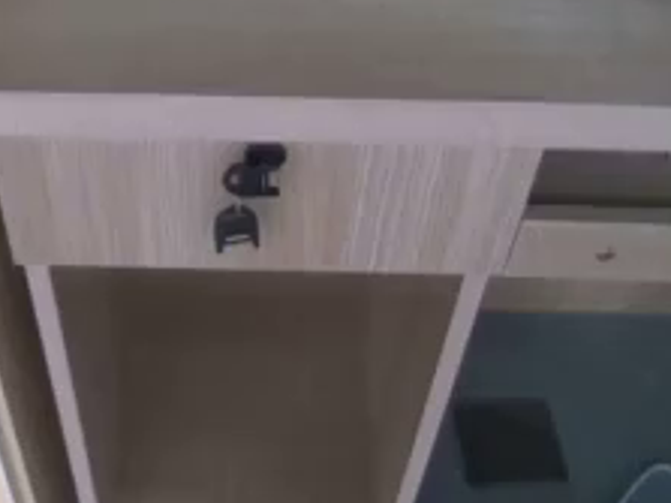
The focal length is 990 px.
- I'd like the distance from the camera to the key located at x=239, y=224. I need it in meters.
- 0.529 m
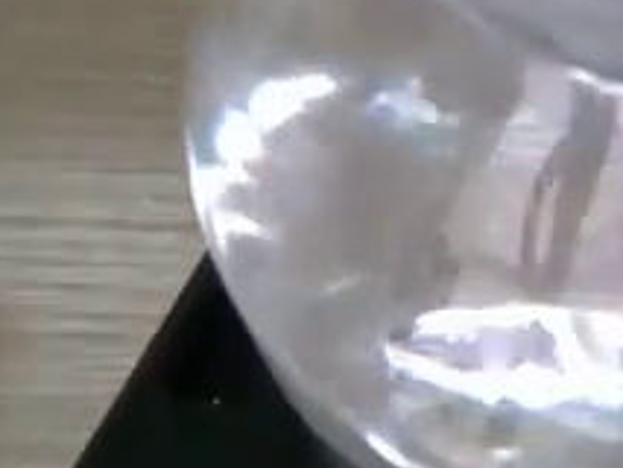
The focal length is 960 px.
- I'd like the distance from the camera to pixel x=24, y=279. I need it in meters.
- 0.262 m
